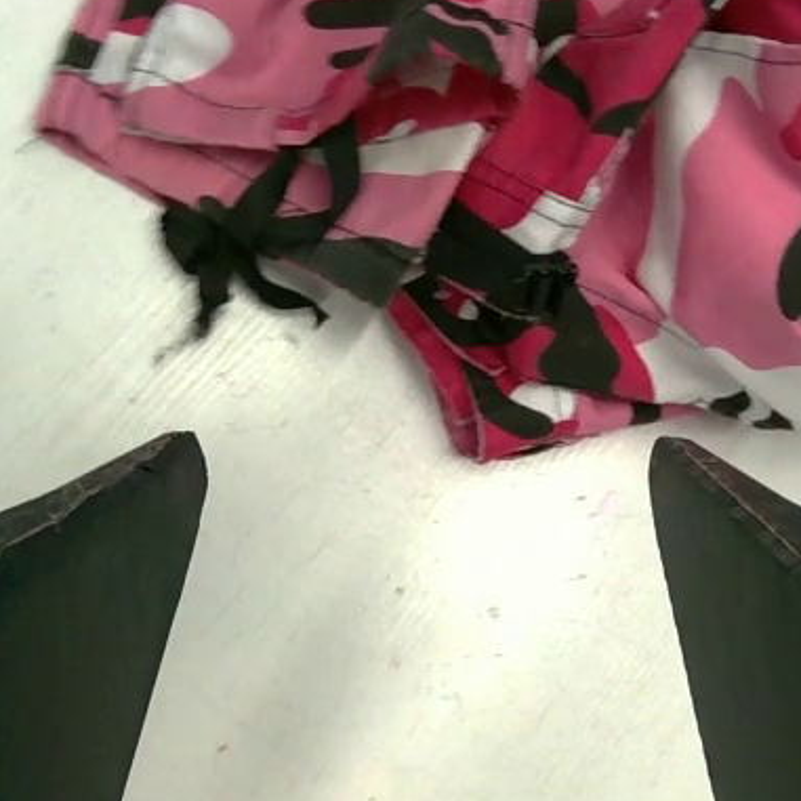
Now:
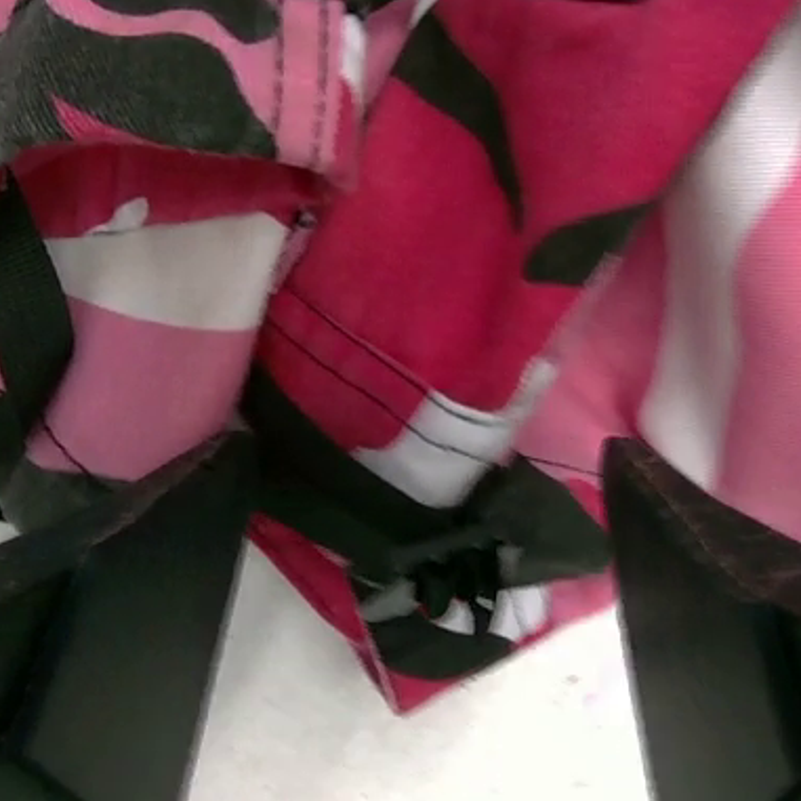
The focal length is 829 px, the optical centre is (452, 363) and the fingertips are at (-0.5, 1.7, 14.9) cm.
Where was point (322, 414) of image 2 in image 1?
[487, 213]
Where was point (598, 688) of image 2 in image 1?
[597, 509]
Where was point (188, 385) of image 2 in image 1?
[423, 199]
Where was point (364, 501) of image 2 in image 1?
[503, 254]
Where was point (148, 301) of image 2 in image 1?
[405, 167]
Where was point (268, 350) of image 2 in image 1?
[462, 189]
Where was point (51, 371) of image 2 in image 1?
[345, 201]
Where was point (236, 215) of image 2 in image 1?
[461, 123]
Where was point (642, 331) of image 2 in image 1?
[640, 224]
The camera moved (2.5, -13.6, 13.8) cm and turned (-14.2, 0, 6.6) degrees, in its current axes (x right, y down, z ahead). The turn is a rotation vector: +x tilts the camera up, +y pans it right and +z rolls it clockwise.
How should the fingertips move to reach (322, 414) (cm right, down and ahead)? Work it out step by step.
Match in image 1: (487, 213)
Lens distortion: small
With the camera's turn undone = (487, 213) rotated by (14.2, 0, -6.6) degrees = (458, -17)
Disparity in y = -17 - 414 = -431 px
Pixels from centre = -17 - 363 = -380 px
Depth = (focal length · move down - pixels from centre · move ahead) / disparity = (829 · (-13.6) - (-380) · 13.8) / (-431) = (-11274.4 - (-5244)) / (-431) = -6030.4 / (-431) = 14.0 cm
Right of the camera = (x - centre x) · depth / focal length = (322 - 452) · 14.0 / 829 = -2.2 cm
Down from the camera = (y - centre y) · depth / focal length = (414 - 363) · 14.0 / 829 = 0.9 cm
Offset = (right, down, depth) - fingertips = (-2.2, 0.9, 14.0) - (-0.5, 1.7, 14.9) = (-1.7, -0.8, -0.9) cm
Between the fingers? maybe
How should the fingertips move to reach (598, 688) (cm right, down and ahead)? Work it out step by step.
Match in image 1: (597, 509)
Lens distortion: small
With the camera's turn undone = (597, 509) rotated by (14.2, 0, -6.6) degrees = (599, 285)
Disparity in y = 285 - 688 = -403 px
Pixels from centre = 285 - 363 = -78 px
Depth = (focal length · move down - pixels from centre · move ahead) / disparity = (829 · (-13.6) - (-78) · 13.8) / (-403) = (-11274.4 - (-1076.4)) / (-403) = -10198 / (-403) = 25.3 cm
Right of the camera = (x - centre x) · depth / focal length = (598 - 452) · 25.3 / 829 = 4.5 cm
Down from the camera = (y - centre y) · depth / focal length = (688 - 363) · 25.3 / 829 = 9.9 cm
Offset = (right, down, depth) - fingertips = (4.5, 9.9, 25.3) - (-0.5, 1.7, 14.9) = (5.0, 8.2, 10.4) cm
Between the fingers? no
